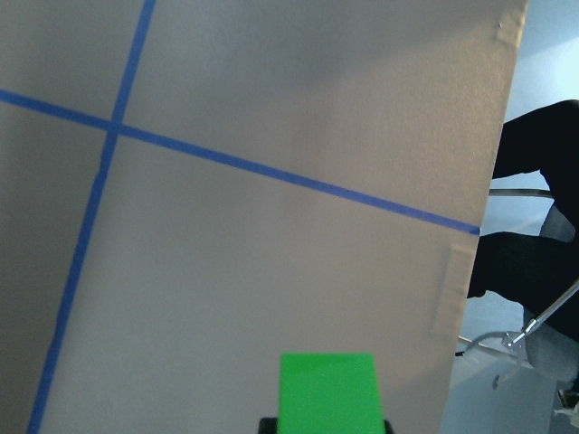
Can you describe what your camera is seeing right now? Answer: I'm looking down at a plain, greyish-tan tabletop marked with crossing blue lines, with a bright green object at the bottom of my view. Off the right edge of the table there are black, chair-like shapes with metal legs above a pale floor.
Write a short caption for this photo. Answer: Green object over a blue-lined tabletop
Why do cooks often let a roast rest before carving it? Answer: Resting helps the meat hold on to its juices, so less runs out when it's cut.
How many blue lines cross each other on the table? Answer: Two blue lines cross each other on the table.
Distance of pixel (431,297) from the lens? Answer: ~46.2cm
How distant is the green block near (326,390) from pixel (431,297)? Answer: ~35.3cm
